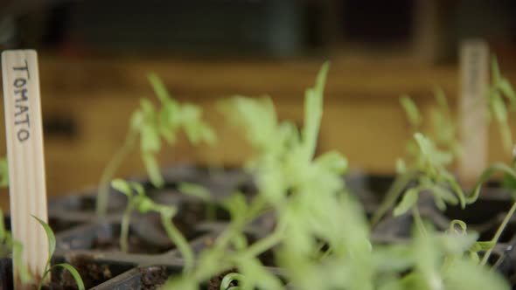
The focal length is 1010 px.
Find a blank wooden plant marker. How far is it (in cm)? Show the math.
Pixel: (472, 110)
Edge pixels: (470, 185), (474, 40)
Apparent span = √((474 − 470)² + (185 − 40)²) = 145 px
Actual span ≈ 10.0 cm
Distance from the camera = focal length × actual span / apparent span = 1010 × 10.0 / 145 = 69.7 cm
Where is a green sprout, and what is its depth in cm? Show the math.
Pixel: (154, 134)
Edge pixels: (96, 209), (187, 104)
Apparent span = √((187 − 96)² + (209 − 104)²) = 139 px
Actual span ≈ 7.8 cm
Distance from the camera = focal length × actual span / apparent span = 1010 × 7.8 / 139 = 56.7 cm
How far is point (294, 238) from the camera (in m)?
0.345
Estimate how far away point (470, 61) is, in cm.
69.3
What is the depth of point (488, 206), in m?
0.624
